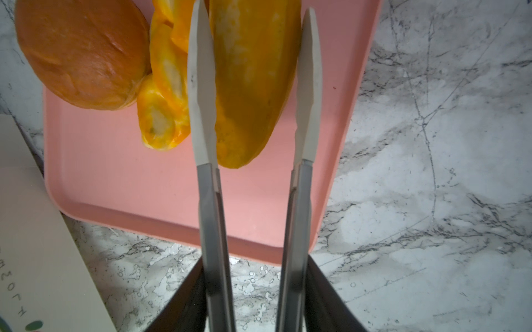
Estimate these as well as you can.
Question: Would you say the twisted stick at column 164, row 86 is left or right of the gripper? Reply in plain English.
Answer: For alignment with the twisted stick at column 164, row 86, the direction of travel is left.

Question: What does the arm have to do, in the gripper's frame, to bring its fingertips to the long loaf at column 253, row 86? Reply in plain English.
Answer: The TCP reaches the long loaf at column 253, row 86 after a tool-frame translation of 0.1 centimeters left, 7.5 centimeters up and 5.3 centimeters forward.

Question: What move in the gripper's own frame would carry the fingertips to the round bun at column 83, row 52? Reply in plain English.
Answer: In the end effector's own frame, reaching the round bun at column 83, row 52 takes a move of 11.6 centimeters left, 9.2 centimeters up and 8.2 centimeters forward.

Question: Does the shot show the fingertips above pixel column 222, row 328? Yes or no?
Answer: Yes.

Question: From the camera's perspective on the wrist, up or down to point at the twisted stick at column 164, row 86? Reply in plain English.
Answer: Judging by the wrist camera, the tool tip reaches alignment with the twisted stick at column 164, row 86 by moving up.

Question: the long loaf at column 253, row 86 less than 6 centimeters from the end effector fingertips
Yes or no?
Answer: No

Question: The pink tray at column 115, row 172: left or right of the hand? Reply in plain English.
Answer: In this image, the pink tray at column 115, row 172 sits on the gripper's left.

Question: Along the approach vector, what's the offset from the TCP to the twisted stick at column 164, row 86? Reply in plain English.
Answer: Measured along the approach axis, the fingertips are short of the twisted stick at column 164, row 86 by 9.1 centimeters.

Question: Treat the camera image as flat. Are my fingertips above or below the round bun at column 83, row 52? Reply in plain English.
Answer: The fingertips appear below the round bun at column 83, row 52 in the camera image.

